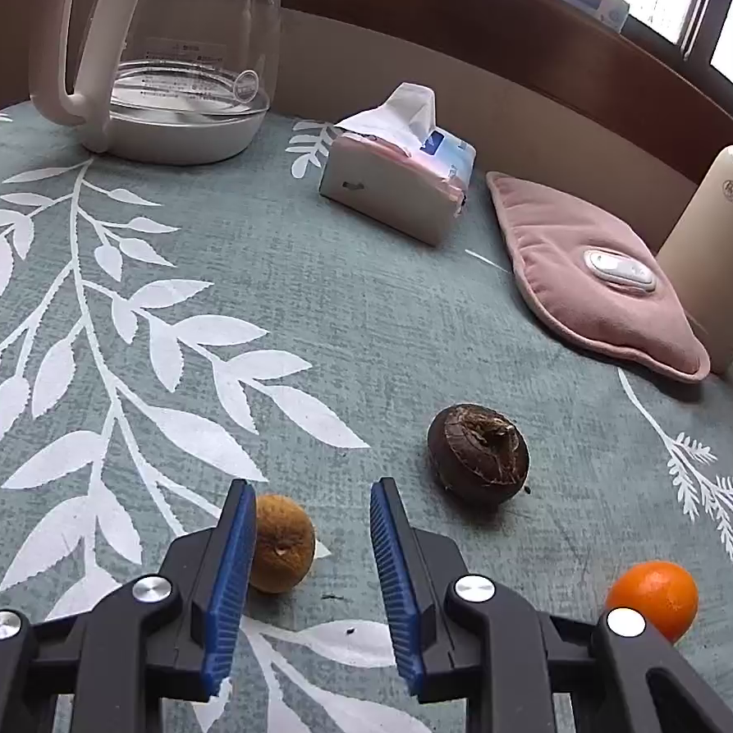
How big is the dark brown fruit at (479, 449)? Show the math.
True size ≈ 3.6 cm
Edges: (455, 499), (498, 413)
Apparent size = √((498 − 455)² + (499 − 413)²) = 96 px
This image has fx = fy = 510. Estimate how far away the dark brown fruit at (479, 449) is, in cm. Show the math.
Distance from the camera = focal length × true size / apparent size = 510 × 3.6 / 96 = 19.1 cm
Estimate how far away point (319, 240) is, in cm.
27.7
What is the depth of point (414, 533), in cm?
9.8
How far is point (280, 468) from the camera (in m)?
0.170
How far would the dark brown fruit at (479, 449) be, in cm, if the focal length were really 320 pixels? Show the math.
Distance from the camera = focal length × true size / apparent size = 320 × 3.6 / 96 = 12.0 cm
